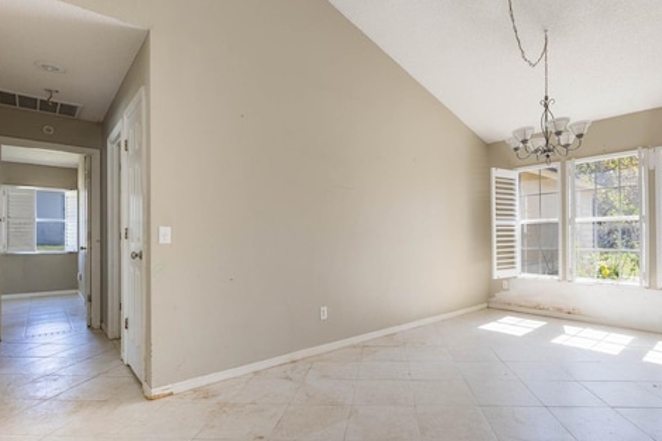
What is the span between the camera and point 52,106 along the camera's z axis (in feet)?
13.7

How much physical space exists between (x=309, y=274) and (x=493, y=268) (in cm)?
290

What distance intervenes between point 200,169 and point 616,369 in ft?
12.0

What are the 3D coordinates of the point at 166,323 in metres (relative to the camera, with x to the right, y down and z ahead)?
(-1.13, 0.72, 2.76)

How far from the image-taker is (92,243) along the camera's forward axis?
4.60 metres

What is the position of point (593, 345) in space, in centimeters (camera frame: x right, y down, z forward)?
(262, 125, 368)

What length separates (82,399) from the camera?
2.70 meters

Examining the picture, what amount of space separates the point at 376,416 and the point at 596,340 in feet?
9.60

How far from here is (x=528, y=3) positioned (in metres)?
3.21

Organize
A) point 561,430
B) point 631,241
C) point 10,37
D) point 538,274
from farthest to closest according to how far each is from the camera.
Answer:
point 538,274 > point 631,241 > point 10,37 > point 561,430

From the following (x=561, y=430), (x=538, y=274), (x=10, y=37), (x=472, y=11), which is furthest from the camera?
(x=538, y=274)

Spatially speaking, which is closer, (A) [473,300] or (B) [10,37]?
(B) [10,37]

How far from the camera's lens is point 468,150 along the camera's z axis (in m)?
5.32

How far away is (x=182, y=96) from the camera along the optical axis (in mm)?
2877

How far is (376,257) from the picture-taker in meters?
4.11

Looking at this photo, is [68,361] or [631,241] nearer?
[68,361]

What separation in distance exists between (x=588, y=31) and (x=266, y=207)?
319cm

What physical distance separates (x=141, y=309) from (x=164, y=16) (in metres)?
2.12

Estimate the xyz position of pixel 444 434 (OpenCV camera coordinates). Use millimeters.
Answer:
(639, 1200, 2104)

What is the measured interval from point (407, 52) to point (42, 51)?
3.24 meters

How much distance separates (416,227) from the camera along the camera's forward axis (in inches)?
179

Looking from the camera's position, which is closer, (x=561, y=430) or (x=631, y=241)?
(x=561, y=430)

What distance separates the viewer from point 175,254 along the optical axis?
9.22 ft
